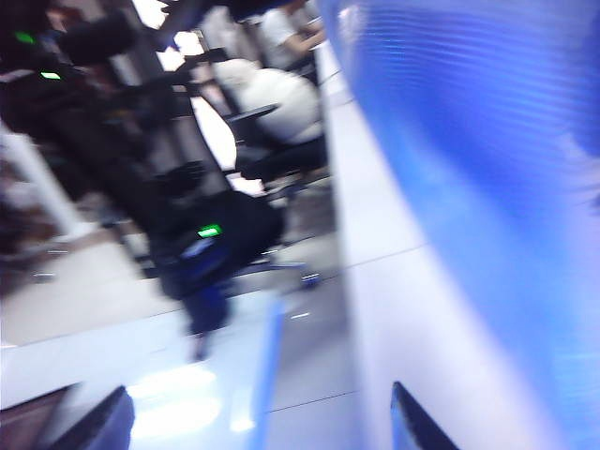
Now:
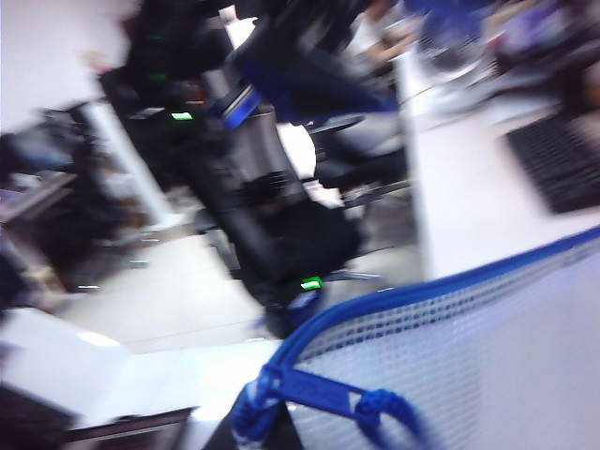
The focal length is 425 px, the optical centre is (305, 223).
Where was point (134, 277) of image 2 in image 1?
[39, 292]
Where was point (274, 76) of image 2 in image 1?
moved
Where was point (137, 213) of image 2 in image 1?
[42, 224]
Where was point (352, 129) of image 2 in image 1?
[270, 116]
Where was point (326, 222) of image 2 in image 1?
[247, 210]
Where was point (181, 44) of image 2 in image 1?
moved
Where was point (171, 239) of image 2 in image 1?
[81, 249]
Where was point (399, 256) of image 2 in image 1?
[324, 243]
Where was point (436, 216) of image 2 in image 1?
[349, 175]
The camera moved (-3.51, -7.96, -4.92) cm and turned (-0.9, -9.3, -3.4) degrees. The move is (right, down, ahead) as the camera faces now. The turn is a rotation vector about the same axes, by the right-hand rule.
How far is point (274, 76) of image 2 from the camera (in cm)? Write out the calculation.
Same point in image 1: it moved, so can't triangulate
Estimated depth: about 22.1 cm
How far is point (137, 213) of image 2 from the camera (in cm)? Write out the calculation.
Same point in image 1: (42, 224)
Lens distortion: small
Corrected for the turn = (42, 224) rotated by (0.9, 9.3, 3.4) degrees = (130, 205)
Parallax in y = 205 - 213 = -8 px, too small to triangulate
Estimated depth: about 362.1 cm
